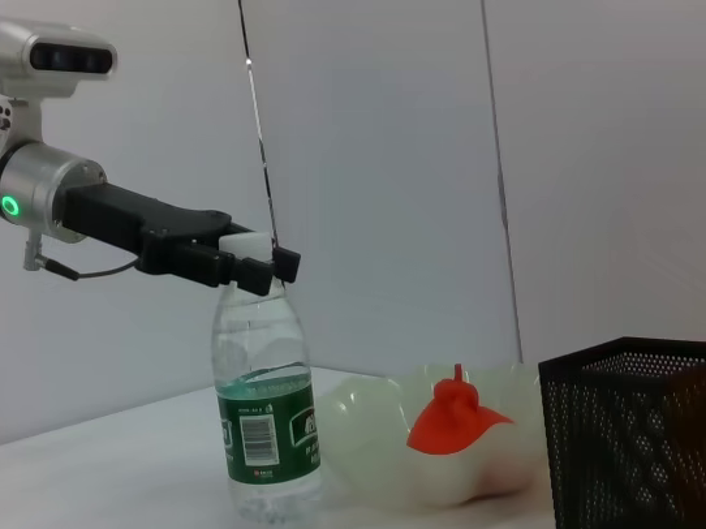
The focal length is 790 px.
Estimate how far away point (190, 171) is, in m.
0.99
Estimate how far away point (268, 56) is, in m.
0.99
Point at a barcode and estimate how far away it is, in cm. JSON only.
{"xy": [255, 429], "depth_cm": 46.5}
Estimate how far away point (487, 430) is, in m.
0.48
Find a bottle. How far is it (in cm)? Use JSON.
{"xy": [258, 351], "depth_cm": 46.3}
